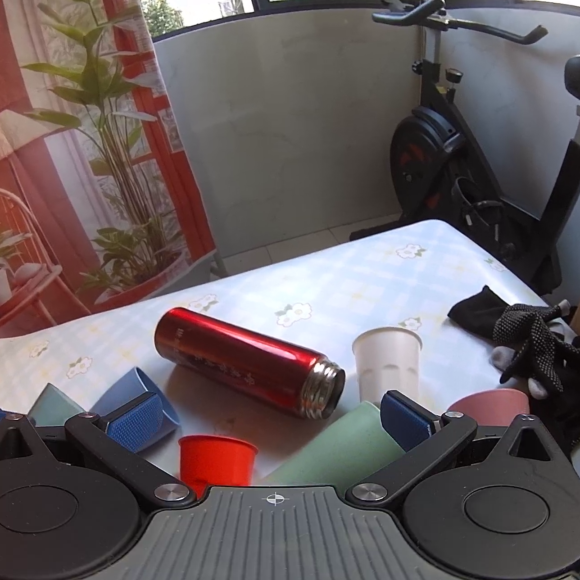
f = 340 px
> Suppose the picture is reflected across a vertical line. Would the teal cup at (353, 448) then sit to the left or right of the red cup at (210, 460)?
left
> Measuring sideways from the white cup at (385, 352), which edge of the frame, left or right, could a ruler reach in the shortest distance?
right
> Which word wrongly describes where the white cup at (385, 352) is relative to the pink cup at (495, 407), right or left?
right
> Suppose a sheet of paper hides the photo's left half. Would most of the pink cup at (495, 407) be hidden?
no
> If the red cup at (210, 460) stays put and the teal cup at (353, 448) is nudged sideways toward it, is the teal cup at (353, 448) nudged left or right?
left
